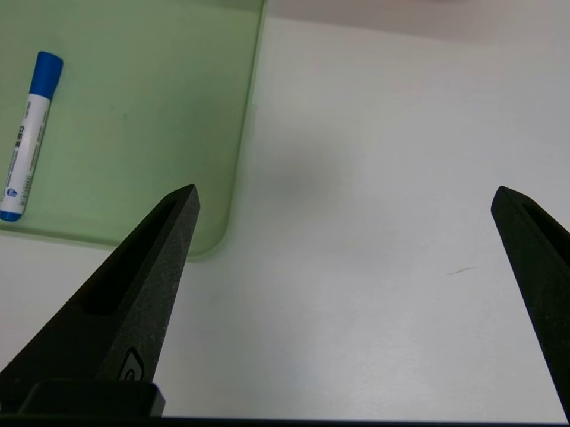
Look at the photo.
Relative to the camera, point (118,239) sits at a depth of 336 mm.
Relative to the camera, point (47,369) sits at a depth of 65 mm.
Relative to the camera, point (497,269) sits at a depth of 319 mm.
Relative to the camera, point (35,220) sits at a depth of 340 mm.
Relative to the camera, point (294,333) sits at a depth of 322 mm.
